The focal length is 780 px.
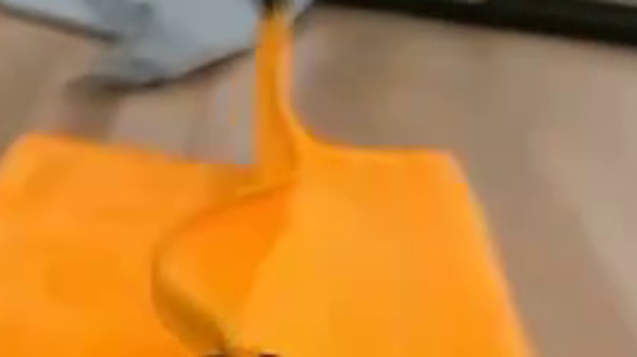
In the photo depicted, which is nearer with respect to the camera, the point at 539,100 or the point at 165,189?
the point at 165,189

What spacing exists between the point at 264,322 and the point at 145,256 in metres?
0.058

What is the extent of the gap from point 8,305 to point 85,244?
0.048 metres

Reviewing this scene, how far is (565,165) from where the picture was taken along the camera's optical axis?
0.473 m

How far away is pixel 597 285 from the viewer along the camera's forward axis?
36.5cm

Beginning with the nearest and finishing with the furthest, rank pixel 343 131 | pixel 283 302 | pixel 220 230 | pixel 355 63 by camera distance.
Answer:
pixel 283 302, pixel 220 230, pixel 343 131, pixel 355 63

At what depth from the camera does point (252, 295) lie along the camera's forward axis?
298 mm

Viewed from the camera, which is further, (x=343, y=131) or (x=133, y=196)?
(x=343, y=131)

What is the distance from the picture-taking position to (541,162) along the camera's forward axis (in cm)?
47.0

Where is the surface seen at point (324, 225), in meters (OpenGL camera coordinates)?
(0.001, -0.021, -0.355)

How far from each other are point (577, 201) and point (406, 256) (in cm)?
13.1

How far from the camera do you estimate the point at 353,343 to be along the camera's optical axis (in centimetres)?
28.8

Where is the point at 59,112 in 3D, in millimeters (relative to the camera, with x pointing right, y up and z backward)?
(-139, 36, -409)

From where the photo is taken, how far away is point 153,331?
10.65 inches

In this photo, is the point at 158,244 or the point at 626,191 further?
the point at 626,191

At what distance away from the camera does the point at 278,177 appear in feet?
1.260

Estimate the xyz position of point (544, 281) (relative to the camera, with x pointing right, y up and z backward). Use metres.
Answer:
(0.094, -0.045, -0.360)

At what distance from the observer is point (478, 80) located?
1.865ft

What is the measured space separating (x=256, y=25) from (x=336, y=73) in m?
0.064

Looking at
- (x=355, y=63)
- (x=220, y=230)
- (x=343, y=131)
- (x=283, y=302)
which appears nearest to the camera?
(x=283, y=302)

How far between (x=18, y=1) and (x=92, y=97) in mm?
153

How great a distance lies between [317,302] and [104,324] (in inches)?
3.25

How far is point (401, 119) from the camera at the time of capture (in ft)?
1.592
